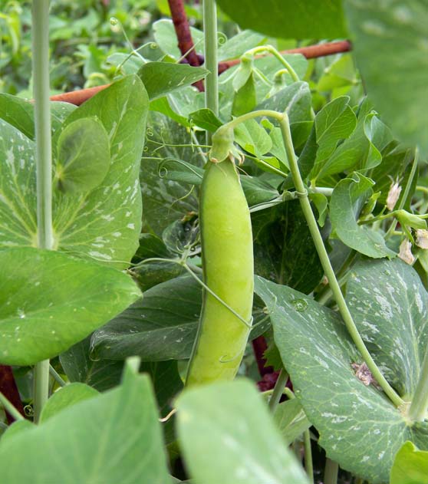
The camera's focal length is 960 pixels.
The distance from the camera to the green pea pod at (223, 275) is 294 millimeters.
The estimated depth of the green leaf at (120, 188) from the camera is 307 millimeters.
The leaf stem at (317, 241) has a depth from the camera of 324 millimeters.
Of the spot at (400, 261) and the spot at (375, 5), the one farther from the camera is the spot at (400, 261).
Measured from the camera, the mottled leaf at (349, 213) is 347 millimeters away.
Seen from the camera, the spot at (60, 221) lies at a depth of 312 millimeters.
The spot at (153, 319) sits 352 millimeters from the camera.
